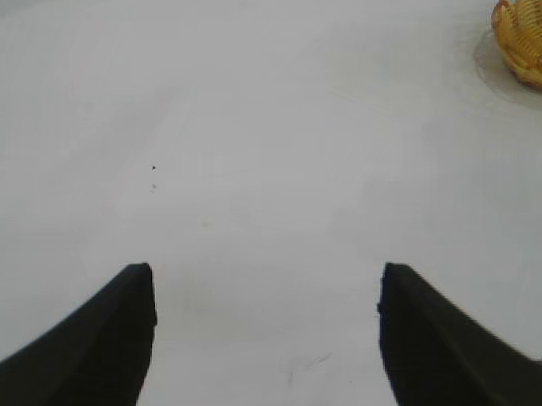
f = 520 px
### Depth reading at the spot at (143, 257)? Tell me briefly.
Approximately 0.391 m.

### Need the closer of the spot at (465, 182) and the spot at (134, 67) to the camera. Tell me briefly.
The spot at (465, 182).

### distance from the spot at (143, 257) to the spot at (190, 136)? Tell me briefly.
About 0.118 m.

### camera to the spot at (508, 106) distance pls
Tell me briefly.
0.441 m, roughly.

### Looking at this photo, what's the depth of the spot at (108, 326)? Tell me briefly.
0.093 m from the camera.

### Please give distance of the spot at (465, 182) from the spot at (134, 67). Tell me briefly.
0.324 m or so.

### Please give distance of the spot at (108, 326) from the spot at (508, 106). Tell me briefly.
0.430 m or so.

